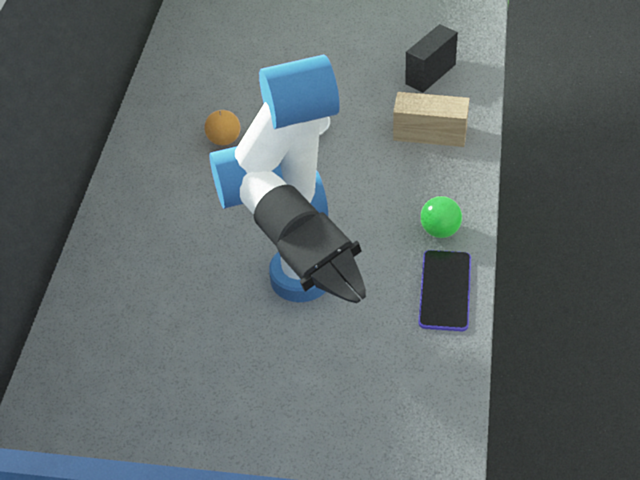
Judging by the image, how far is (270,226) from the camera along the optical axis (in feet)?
4.397

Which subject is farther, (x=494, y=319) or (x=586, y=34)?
(x=586, y=34)

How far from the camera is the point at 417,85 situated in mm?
2003

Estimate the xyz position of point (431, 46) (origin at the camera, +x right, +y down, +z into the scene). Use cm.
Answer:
(20.4, -35.2, 197.4)

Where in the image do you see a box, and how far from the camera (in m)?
(430,58), 1.965 m

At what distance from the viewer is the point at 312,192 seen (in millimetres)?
1531

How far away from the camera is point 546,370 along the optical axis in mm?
2454

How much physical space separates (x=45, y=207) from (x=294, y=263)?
0.610 m

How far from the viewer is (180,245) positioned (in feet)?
5.828

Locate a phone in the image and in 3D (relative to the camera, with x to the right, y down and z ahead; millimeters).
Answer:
[445,290], at (194, 79, 1677)

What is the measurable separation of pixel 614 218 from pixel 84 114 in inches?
57.42

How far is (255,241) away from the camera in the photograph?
1775mm

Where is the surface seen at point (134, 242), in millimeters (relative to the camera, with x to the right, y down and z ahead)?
(-307, 3, 1786)

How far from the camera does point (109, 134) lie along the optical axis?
197.1 centimetres

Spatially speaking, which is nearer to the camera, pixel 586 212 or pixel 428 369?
pixel 428 369

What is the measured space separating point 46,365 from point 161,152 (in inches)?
18.78

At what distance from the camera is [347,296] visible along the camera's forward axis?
127.8 cm

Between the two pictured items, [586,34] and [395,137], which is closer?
[395,137]

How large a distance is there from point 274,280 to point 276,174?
0.318m
